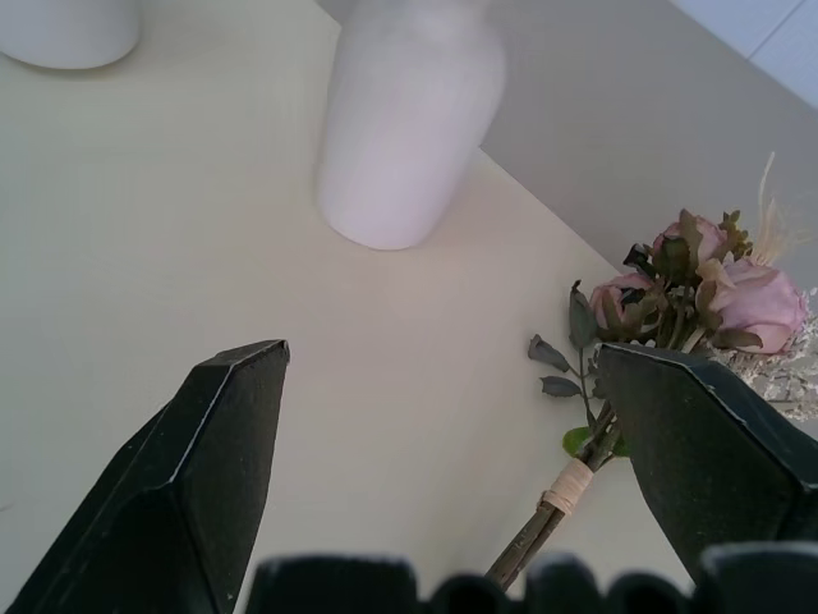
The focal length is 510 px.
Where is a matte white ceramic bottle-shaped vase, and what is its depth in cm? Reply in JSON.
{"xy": [418, 73], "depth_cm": 21.6}
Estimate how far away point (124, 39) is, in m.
0.28
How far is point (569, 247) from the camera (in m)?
0.35
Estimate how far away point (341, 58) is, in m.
0.23
